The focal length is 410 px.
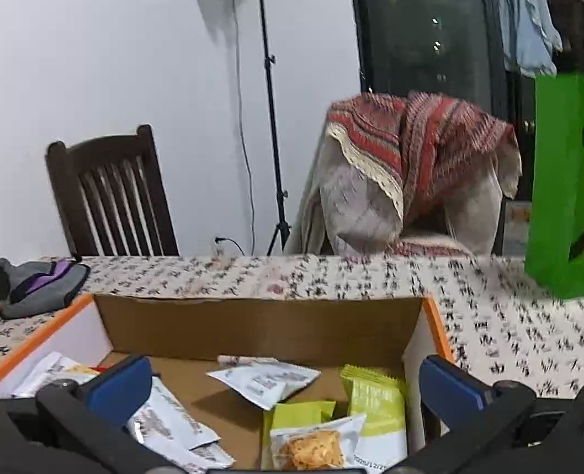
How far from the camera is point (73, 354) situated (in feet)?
1.108

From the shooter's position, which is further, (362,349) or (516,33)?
(516,33)

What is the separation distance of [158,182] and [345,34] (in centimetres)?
110.5

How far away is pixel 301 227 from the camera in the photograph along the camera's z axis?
1.241 metres

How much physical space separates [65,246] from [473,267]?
0.827 metres

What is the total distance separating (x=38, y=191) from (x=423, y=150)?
90.0 cm

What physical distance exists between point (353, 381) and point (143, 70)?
1.181m

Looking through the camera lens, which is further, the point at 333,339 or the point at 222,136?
the point at 222,136

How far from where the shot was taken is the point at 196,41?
1495 millimetres

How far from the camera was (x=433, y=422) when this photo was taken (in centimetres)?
22.8

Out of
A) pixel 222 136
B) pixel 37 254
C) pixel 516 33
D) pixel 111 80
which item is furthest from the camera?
pixel 516 33

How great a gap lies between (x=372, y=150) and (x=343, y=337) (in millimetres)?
795

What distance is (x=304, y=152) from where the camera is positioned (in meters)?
1.745

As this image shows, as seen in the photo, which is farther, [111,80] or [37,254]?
[111,80]

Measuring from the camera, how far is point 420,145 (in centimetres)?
97.3

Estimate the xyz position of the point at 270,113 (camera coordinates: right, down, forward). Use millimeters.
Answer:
(-86, -506, 1637)

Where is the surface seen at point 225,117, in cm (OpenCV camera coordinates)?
(-29.4, -53.3, 176.5)

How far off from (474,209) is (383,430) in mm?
977

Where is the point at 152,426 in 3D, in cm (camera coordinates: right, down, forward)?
(-9.5, 12.8, 24.6)

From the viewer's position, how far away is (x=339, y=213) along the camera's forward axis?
105.6 cm

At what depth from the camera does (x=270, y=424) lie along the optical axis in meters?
0.274

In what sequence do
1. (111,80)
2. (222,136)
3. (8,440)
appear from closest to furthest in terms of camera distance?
(8,440) → (111,80) → (222,136)

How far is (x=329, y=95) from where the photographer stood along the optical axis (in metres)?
1.715
